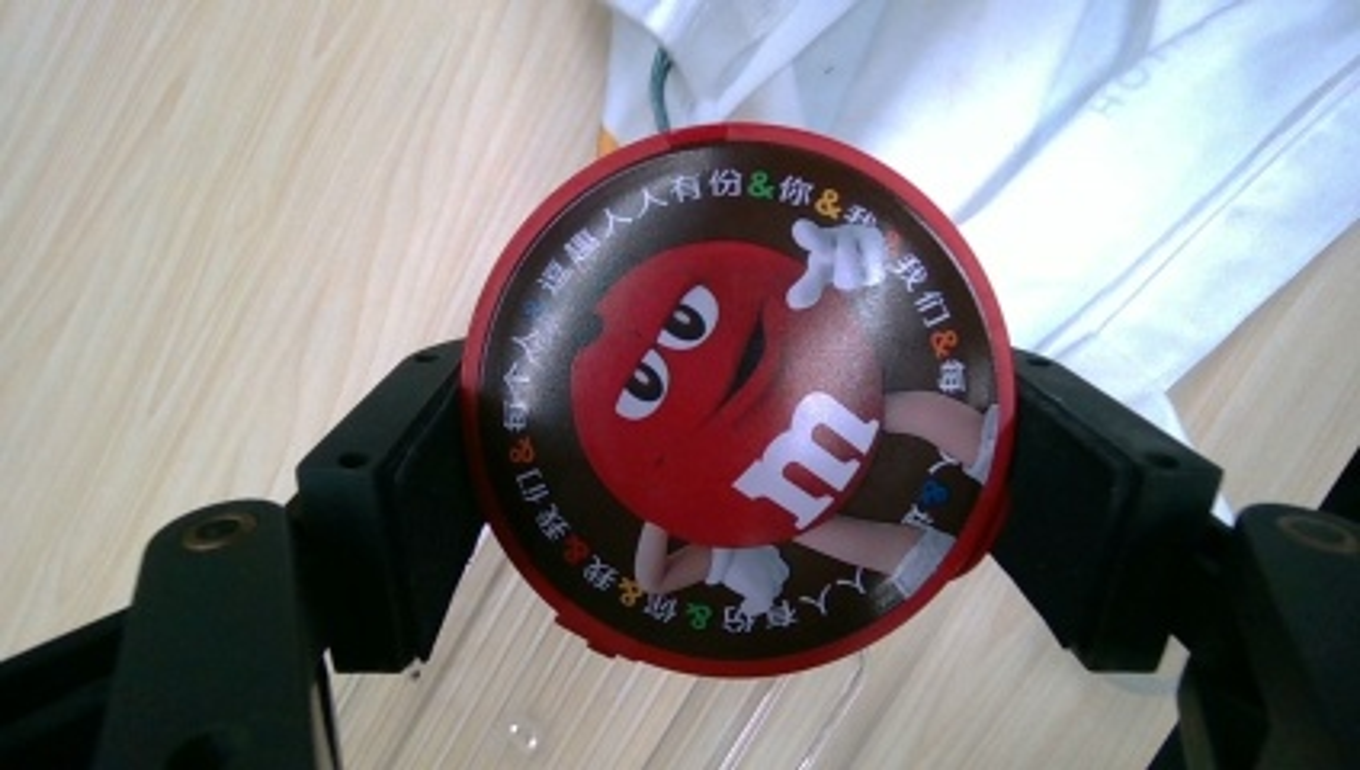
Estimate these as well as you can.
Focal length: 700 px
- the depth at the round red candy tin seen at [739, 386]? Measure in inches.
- 2.9 inches, roughly.
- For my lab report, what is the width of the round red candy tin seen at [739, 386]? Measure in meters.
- 0.059 meters
